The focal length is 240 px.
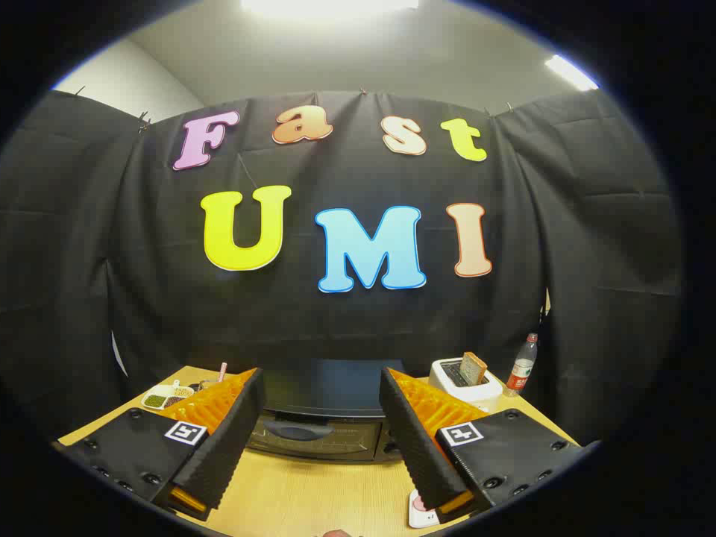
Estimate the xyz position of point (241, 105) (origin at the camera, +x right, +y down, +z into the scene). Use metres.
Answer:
(-0.477, -0.835, 0.712)

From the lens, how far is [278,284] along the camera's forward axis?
70.1 cm

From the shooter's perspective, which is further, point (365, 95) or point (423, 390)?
point (365, 95)

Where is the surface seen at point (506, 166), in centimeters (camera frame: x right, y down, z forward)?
(68.4, -52.0, 82.7)

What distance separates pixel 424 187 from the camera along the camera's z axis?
78.1cm

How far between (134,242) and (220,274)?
0.416 meters

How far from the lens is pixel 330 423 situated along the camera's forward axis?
0.943 ft

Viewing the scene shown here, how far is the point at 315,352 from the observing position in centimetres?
70.8

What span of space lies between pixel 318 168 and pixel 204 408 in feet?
2.671

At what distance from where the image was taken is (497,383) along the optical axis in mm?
388

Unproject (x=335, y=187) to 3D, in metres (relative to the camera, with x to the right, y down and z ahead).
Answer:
(-0.066, -0.304, 0.744)

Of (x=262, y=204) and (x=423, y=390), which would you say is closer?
(x=423, y=390)

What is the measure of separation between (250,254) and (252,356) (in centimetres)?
38.4

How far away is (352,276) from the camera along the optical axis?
0.732 meters

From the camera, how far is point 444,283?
76.6cm

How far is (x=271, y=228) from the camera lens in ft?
2.299

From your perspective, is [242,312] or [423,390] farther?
[242,312]

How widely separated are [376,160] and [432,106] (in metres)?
0.532

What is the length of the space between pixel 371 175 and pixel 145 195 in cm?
89.4

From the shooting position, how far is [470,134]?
83.2 centimetres

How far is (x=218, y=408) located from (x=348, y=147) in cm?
89.1
